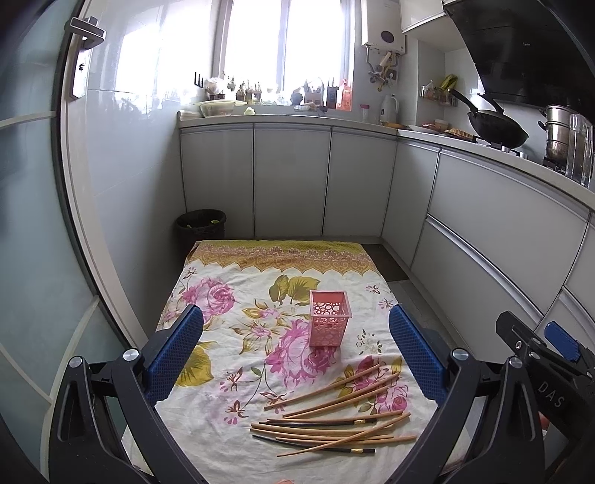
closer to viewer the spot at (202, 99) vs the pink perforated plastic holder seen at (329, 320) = The pink perforated plastic holder seen at (329, 320)
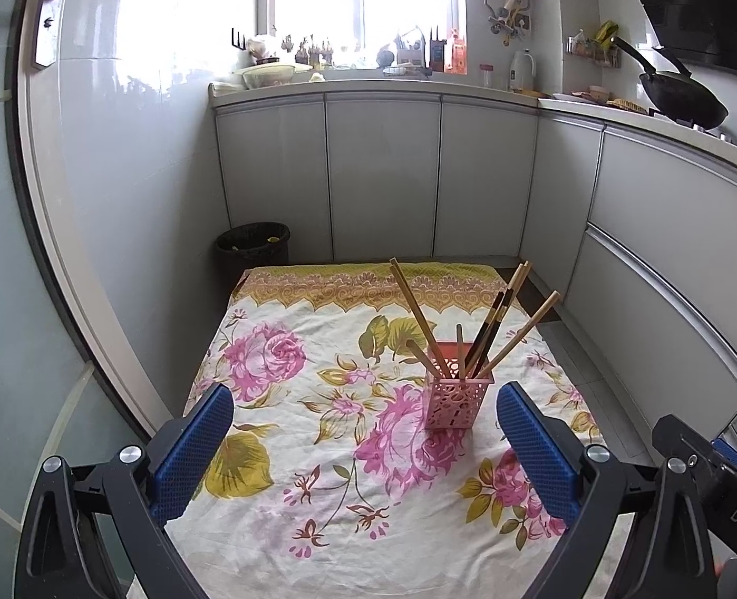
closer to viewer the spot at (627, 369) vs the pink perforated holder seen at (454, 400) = The pink perforated holder seen at (454, 400)
